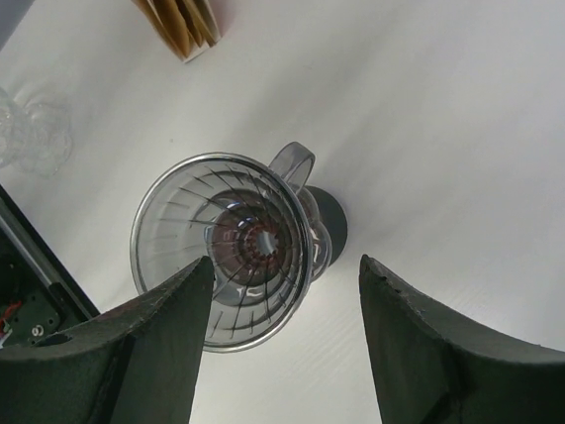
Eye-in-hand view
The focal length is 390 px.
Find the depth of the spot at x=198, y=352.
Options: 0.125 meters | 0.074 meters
0.125 meters
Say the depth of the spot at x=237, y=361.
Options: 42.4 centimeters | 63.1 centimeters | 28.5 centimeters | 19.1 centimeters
42.4 centimeters
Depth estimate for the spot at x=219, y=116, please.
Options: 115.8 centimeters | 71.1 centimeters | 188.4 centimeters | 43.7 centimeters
43.7 centimeters
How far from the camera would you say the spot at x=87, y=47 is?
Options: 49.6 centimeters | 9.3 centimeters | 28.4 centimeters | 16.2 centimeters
49.6 centimeters
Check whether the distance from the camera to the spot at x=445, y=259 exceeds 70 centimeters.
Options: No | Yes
No
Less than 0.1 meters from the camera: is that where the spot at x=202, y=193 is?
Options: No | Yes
No
